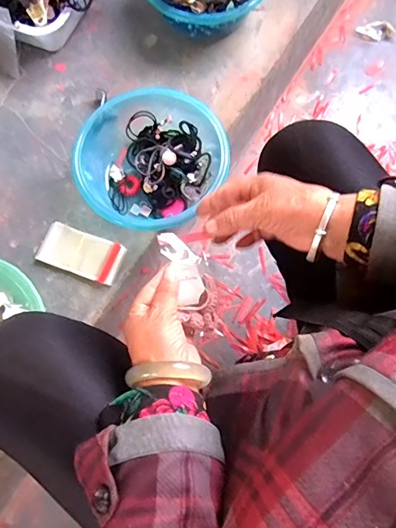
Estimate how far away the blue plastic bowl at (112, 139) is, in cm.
64.9
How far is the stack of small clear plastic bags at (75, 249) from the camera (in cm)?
64.3
